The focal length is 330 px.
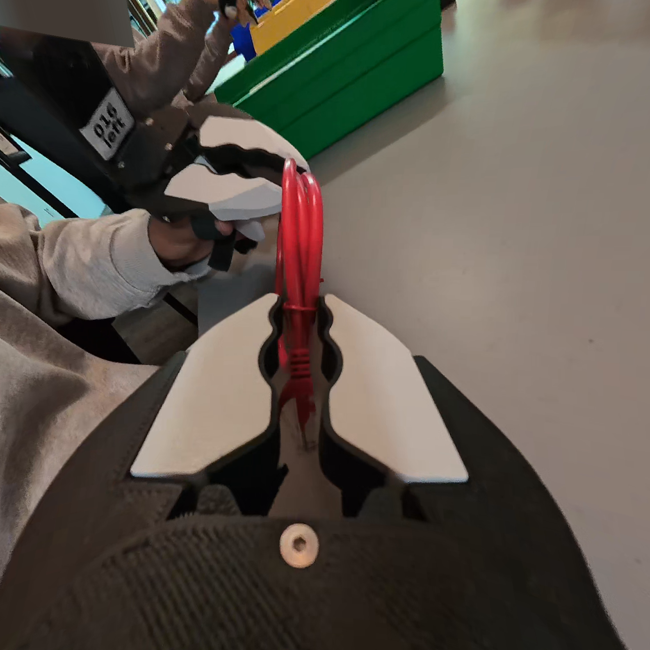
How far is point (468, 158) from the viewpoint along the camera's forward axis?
0.942ft

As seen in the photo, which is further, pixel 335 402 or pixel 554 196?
pixel 554 196

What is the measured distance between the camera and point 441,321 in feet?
0.68

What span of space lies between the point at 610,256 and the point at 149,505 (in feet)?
0.76

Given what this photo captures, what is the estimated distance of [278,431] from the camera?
0.259ft

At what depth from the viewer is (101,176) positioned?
950mm

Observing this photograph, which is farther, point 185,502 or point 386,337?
point 386,337

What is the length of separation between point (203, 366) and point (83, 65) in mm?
221

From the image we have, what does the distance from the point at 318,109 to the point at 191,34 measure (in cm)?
61.0

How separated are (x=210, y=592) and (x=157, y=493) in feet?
0.07

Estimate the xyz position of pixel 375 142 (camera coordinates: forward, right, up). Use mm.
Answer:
(379, 55, 210)

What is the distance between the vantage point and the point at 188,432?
0.07 meters

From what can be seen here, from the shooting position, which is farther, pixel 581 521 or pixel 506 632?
pixel 581 521

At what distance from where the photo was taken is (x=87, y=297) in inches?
13.40

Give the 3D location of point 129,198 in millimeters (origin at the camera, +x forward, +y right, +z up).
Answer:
(219, -138, 89)

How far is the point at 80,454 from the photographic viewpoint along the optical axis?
0.211ft

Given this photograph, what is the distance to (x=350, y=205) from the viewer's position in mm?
325
